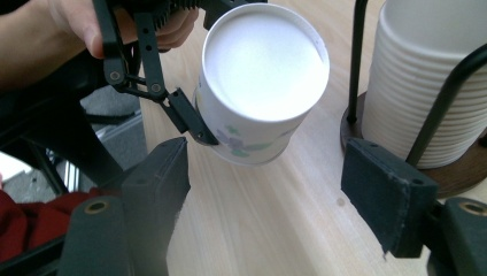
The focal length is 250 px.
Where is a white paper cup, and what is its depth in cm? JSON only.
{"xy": [264, 74], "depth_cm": 10.7}
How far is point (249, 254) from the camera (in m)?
0.193
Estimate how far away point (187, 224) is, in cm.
22.1
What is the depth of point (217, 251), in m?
0.201
